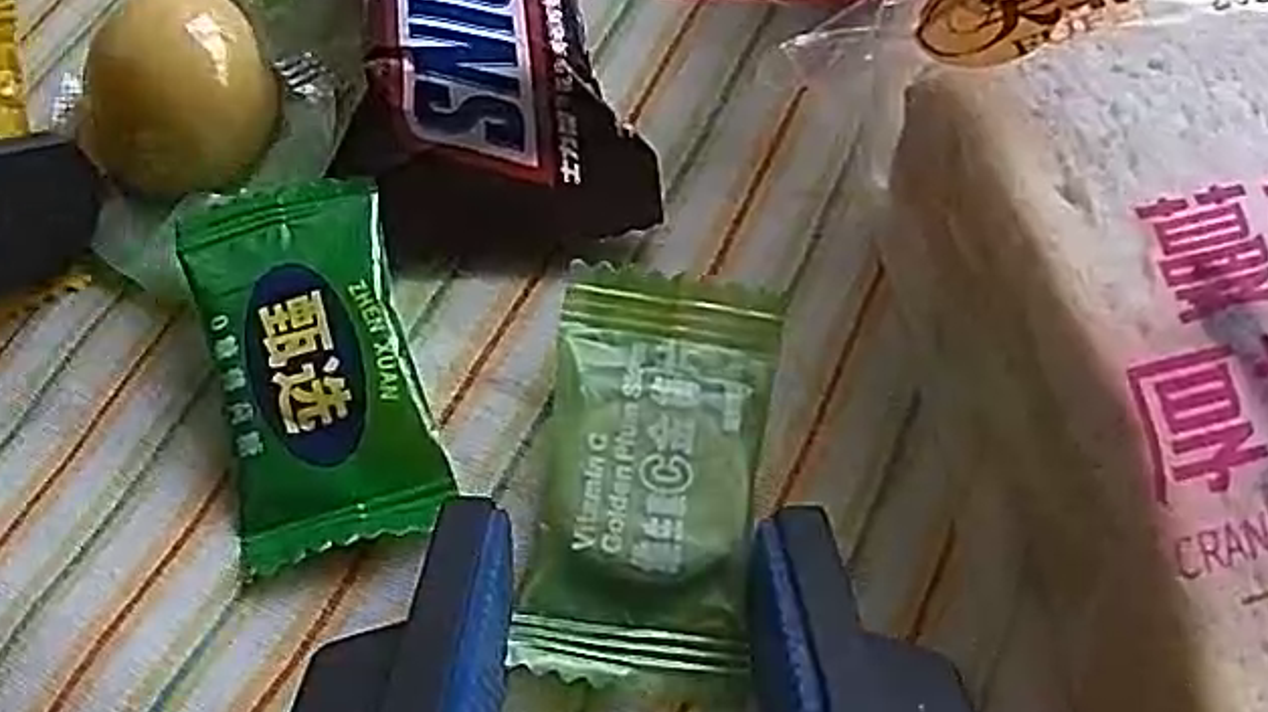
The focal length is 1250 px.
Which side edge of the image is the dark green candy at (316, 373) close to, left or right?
left
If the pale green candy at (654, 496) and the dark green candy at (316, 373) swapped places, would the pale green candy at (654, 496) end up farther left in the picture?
yes
